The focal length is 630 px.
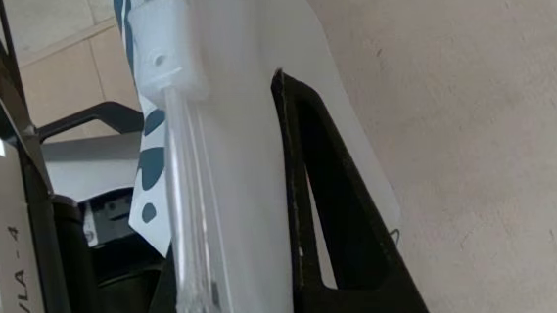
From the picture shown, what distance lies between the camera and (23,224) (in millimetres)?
411

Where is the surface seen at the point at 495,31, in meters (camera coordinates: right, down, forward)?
(0.069, -0.041, 0.209)

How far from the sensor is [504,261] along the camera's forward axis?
0.627 ft

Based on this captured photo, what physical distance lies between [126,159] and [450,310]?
666 millimetres

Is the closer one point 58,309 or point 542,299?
point 542,299

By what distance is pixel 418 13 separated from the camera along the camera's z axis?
0.708ft

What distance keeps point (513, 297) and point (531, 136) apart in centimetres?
4.8

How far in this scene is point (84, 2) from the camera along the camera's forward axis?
120.3cm

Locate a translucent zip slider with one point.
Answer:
[167,50]

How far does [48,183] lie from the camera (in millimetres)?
464

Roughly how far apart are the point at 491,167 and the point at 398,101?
3.5cm

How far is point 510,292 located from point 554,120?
5.3cm

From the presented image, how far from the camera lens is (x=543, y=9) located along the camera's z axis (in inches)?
8.19

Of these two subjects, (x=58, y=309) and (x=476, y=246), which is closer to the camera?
(x=476, y=246)

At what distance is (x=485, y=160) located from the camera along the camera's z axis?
7.84 inches

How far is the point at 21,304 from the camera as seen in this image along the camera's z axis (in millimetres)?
374

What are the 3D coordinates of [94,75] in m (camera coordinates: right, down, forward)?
(-0.347, -0.153, 1.151)

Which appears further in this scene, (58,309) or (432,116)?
(58,309)
